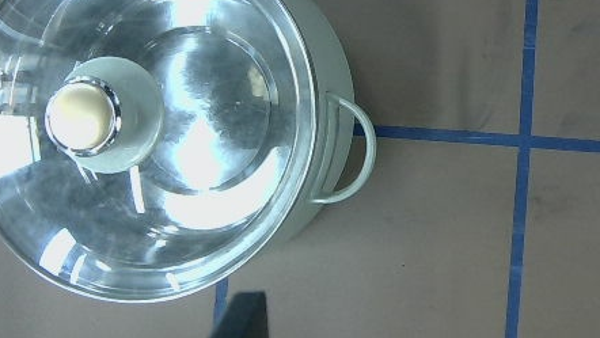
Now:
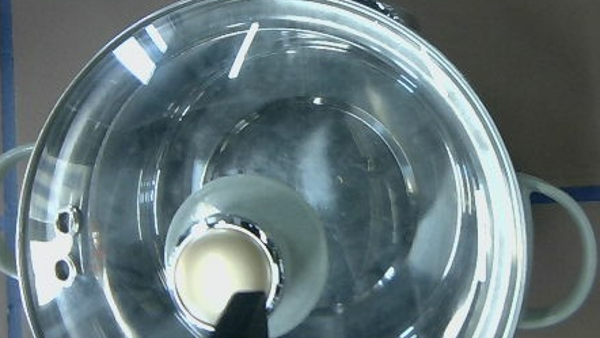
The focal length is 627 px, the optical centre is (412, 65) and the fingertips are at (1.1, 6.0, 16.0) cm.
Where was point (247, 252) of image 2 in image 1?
[100, 104]
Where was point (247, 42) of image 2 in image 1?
out of view
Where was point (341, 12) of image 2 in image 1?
out of view
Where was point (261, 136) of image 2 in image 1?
[166, 54]
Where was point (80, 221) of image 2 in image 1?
[4, 82]
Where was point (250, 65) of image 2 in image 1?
out of view
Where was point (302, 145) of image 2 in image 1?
[197, 64]
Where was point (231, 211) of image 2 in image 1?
[101, 76]
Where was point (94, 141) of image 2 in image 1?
[29, 30]
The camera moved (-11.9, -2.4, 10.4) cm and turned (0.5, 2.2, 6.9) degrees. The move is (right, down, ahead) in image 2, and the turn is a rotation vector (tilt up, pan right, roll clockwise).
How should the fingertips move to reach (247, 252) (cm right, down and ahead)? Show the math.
In image 1: (100, 104)
Lens distortion: small
With the camera's turn undone = (100, 104) rotated by (-0.5, -2.2, -6.9) degrees = (77, 150)
Disparity in x = 77 − 247 = -170 px
Pixels from centre = 77 − 412 = -335 px
Depth = (focal length × move right − pixels from centre × move ahead) ÷ disparity = (627 × (-11.9) − (-335) × 10.4) ÷ (-170) = (-7461.3 − (-3484)) ÷ (-170) = -3977.3 ÷ (-170) = 23.4 cm
Right of the camera = (x − centre x) × depth ÷ focal length = (247 − 412) × 23.4 ÷ 627 = -6.2 cm
Down from the camera = (y − centre y) × depth ÷ focal length = (252 − 65) × 23.4 ÷ 627 = 7.0 cm
Offset = (right, down, depth) − fingertips = (-6.2, 7.0, 23.4) − (1.1, 6.0, 16.0) = (-7.3, 1.0, 7.4) cm
Between the fingers? no
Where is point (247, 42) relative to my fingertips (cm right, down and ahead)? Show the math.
In image 1: out of view, so can't triangulate
Depth by eye ≈ 33.9 cm
Right of the camera = (x − centre x) × depth ÷ focal length = (247 − 412) × 33.9 ÷ 627 = -8.9 cm
Down from the camera = (y − centre y) × depth ÷ focal length = (42 − 65) × 33.9 ÷ 627 = -1.2 cm
Offset = (right, down, depth) − fingertips = (-8.9, -1.2, 33.9) − (1.1, 6.0, 16.0) = (-10.0, -7.2, 17.9) cm
Between the fingers? no
